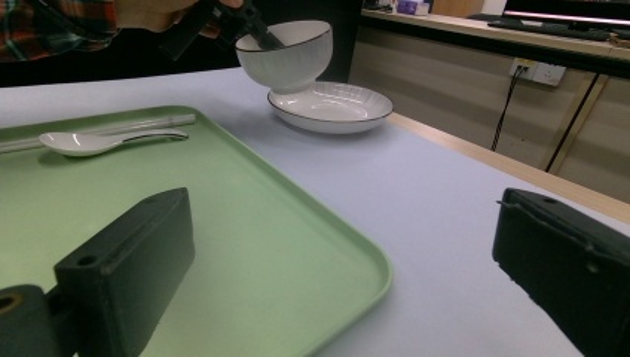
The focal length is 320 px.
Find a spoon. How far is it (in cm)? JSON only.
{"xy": [73, 145], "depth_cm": 32.1}
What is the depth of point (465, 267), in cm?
24.2
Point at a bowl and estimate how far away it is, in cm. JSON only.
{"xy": [286, 69], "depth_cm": 37.4}
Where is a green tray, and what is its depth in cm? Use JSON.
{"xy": [290, 275], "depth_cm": 21.7}
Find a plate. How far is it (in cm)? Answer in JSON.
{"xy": [335, 107], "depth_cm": 51.1}
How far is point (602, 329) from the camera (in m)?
0.06
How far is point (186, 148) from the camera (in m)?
0.36
